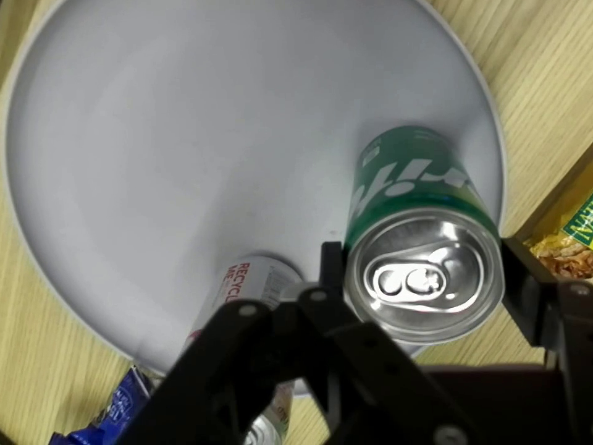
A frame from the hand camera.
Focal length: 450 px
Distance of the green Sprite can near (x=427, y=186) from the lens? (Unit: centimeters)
15.2 centimeters
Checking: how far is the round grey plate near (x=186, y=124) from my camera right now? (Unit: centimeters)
24.2 centimeters
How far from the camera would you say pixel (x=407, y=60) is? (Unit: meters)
0.216 meters
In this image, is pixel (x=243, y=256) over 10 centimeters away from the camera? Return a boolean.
True
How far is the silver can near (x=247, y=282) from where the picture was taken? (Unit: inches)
9.5 inches
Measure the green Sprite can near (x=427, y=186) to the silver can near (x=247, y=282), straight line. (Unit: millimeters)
122 millimeters
